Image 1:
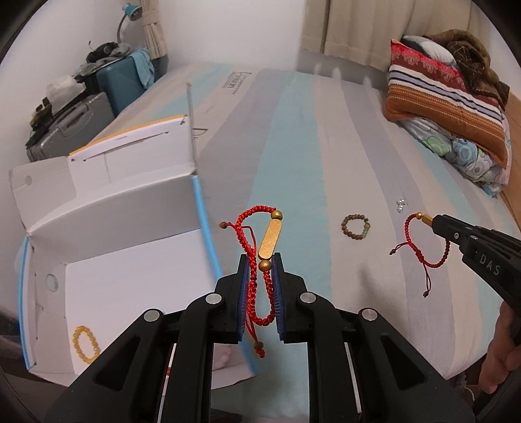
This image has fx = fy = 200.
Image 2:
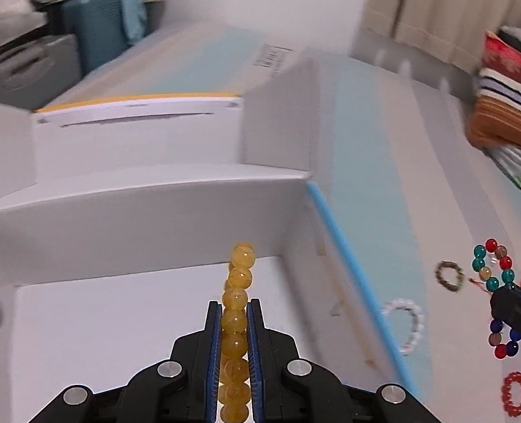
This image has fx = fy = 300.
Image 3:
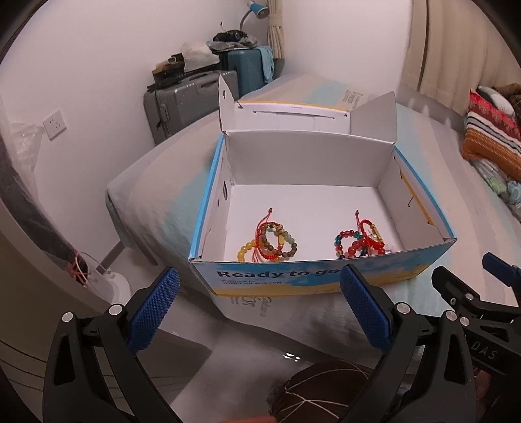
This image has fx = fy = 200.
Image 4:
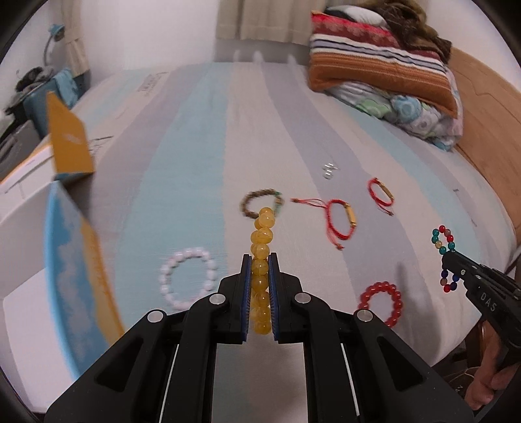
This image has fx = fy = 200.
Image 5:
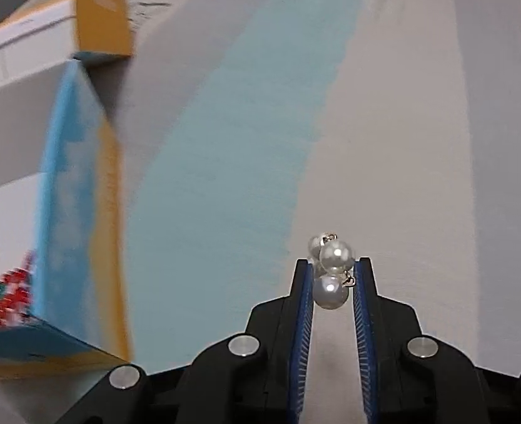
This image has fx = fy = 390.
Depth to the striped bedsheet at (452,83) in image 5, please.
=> roughly 37.3 cm
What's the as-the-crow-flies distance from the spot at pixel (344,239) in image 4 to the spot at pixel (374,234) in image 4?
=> roughly 6.0 cm
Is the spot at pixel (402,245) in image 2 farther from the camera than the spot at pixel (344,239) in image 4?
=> yes
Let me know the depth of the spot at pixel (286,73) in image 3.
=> roughly 116.4 cm
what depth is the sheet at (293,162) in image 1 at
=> roughly 43.7 cm
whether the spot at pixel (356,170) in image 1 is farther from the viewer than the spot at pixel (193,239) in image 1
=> yes
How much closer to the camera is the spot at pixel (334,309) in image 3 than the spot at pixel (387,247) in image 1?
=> 5.4 cm
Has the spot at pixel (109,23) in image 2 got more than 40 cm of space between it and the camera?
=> yes
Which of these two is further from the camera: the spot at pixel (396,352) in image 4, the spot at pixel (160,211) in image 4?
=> the spot at pixel (160,211) in image 4
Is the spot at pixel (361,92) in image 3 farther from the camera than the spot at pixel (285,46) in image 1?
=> yes
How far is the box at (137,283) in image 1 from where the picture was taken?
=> roughly 25.4 cm
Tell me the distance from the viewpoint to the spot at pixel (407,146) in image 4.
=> roughly 50.8 cm
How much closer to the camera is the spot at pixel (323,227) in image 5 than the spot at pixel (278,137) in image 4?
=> 11.6 cm
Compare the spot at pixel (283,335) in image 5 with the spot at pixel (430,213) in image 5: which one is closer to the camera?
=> the spot at pixel (283,335) in image 5
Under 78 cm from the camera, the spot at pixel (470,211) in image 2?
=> yes
